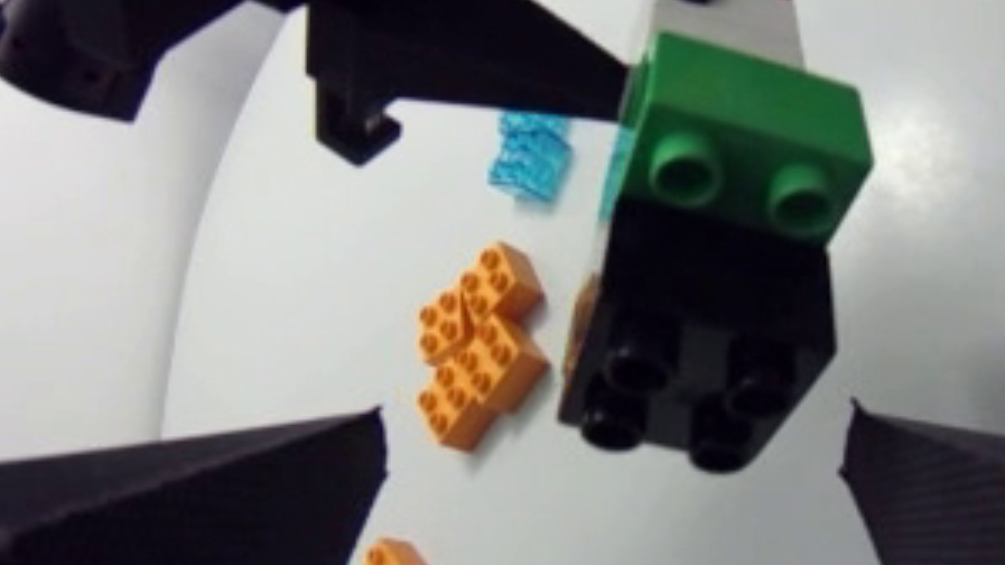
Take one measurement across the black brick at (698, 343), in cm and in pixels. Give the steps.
True size ≈ 3.2 cm
Edge pixels: (588, 313), (819, 376)
Size in pixels = √((819 − 588)² + (376 − 313)²) = 239 px
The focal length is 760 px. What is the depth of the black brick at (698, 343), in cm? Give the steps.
Distance = focal length × true size ÷ size in pixels = 760 × 3.2 ÷ 239 = 10.2 cm
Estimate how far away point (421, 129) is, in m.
0.51
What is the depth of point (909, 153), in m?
0.25
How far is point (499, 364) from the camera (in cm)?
32.5
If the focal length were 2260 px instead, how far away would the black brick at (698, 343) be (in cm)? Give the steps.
Distance = focal length × true size ÷ size in pixels = 2260 × 3.2 ÷ 239 = 30.3 cm
